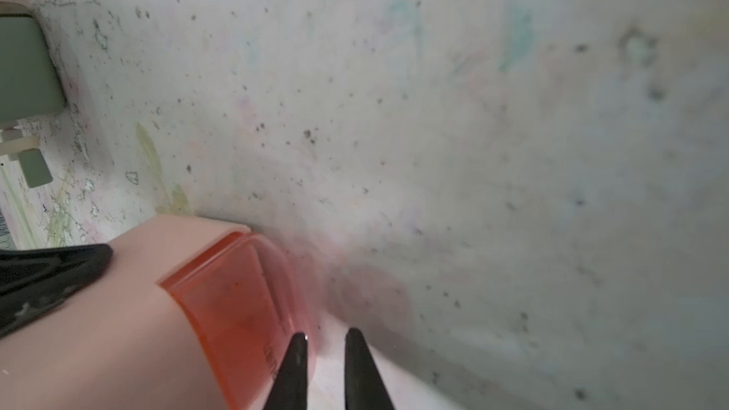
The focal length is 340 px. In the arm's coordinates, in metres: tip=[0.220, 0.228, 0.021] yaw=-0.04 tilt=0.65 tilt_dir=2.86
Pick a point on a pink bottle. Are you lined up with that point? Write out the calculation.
Pink bottle: pixel (137, 376)
Where the gripper would land, going straight down: (346, 324)
Offset right in the image ~ -0.025 m
Offset up in the image ~ 0.008 m (measured parallel to the ground, though from here the point appears below the landing spot)
Image right, in the arm's axes = (cos(yaw), sin(yaw)) = (cos(-0.04), sin(-0.04)) = (0.999, -0.040)
Image up, in the arm's axes = (-sin(yaw), cos(yaw)) = (0.040, 0.999)
Move = offset right * image right + offset up * image up = -0.025 * (0.999, -0.040) + 0.008 * (0.040, 0.999) = (-0.025, 0.009) m
New position = tip + move = (0.220, 0.228) + (-0.025, 0.009) = (0.195, 0.237) m
Length of the move = sqrt((-0.025)**2 + 0.009**2) = 0.027 m
Lined up (within 0.02 m)? 0.027 >= 0.02, so no
